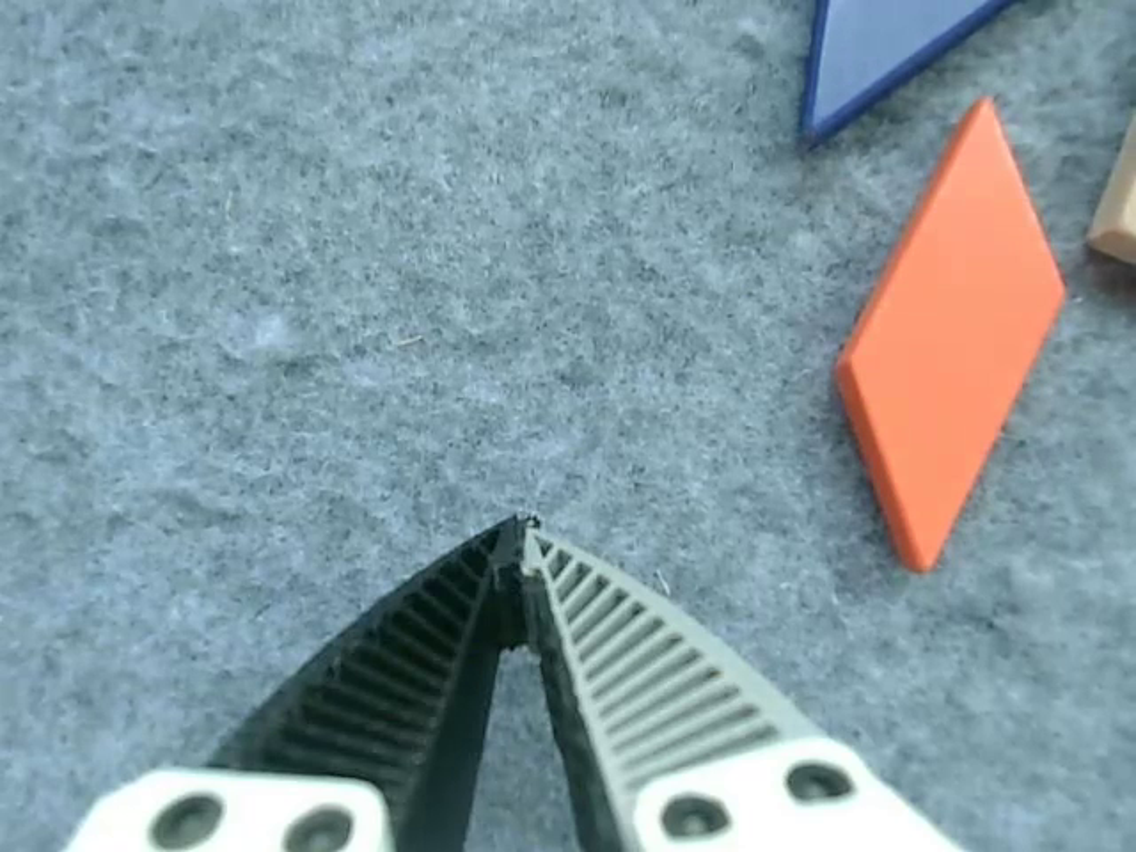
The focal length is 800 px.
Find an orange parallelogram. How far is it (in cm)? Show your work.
Position in the image: (941, 350)
Opposite edges: (874, 296), (1026, 372)
Span in pixels = sqrt((1026 - 874)^2 + (372 - 296)^2) = 170 px
True span ≈ 2.5 cm
Depth = focal length * true span / span in pixels = 800 * 2.5 / 170 = 11.8 cm
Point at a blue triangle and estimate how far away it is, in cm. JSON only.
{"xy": [874, 45], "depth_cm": 12.7}
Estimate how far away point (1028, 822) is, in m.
0.125
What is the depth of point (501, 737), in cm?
12.9
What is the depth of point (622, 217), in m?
0.135
